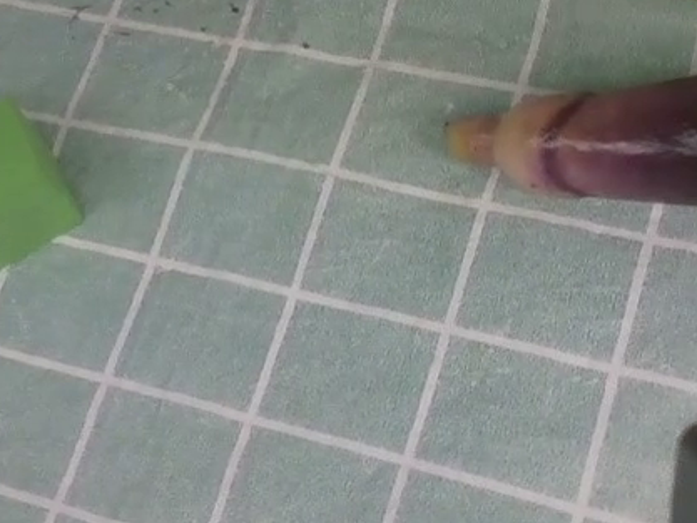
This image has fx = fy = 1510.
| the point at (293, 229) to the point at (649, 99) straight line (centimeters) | 11.3 |
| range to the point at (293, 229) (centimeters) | 46.0 |
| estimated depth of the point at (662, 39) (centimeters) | 45.7 |
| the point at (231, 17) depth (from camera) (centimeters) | 49.6 |
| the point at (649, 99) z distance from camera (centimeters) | 41.7 |
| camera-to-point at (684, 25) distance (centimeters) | 45.7 |
